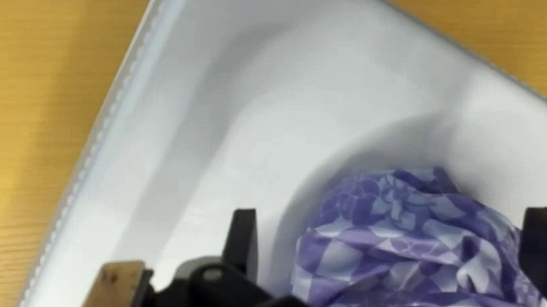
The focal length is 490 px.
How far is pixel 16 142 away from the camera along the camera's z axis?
0.349m

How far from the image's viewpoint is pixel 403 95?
0.672ft

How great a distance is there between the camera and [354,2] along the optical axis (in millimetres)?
188

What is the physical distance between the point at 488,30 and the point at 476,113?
0.187 metres

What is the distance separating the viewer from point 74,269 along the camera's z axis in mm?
212

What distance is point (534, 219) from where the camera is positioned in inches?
5.61

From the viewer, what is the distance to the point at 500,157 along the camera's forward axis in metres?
0.221

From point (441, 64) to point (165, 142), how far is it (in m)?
0.117

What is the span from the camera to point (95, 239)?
0.684 ft

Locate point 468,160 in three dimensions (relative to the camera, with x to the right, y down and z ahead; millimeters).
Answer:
(90, 3, 220)

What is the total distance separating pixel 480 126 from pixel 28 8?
281mm

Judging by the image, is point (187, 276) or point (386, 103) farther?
point (386, 103)

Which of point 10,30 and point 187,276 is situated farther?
point 10,30

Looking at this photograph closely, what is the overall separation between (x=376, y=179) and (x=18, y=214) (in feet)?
0.919

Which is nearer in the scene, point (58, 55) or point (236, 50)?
point (236, 50)

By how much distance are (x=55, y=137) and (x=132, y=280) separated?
0.896 ft

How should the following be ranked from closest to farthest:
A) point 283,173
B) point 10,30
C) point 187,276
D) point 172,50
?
point 187,276, point 172,50, point 283,173, point 10,30

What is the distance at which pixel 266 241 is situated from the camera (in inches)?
8.86

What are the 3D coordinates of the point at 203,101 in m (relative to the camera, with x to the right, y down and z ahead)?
(-0.027, -0.021, 0.195)

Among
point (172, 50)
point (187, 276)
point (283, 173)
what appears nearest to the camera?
point (187, 276)

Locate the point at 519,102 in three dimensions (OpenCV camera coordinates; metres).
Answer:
(0.109, -0.023, 0.210)

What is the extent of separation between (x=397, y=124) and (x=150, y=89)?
10.3 centimetres

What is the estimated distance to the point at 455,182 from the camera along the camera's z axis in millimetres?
224
